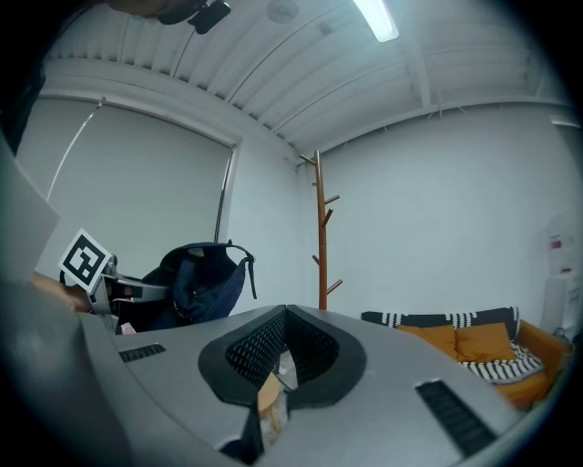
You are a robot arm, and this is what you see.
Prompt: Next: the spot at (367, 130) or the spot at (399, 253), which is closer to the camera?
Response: the spot at (399, 253)

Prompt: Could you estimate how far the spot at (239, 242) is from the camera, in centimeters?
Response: ~110.7 centimeters

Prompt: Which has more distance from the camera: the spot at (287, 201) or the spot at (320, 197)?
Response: the spot at (287, 201)

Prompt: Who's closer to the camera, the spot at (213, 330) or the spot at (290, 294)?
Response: the spot at (213, 330)

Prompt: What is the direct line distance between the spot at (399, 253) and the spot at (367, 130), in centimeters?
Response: ~133.9 centimeters

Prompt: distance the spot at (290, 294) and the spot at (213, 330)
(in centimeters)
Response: ~152.1 centimeters

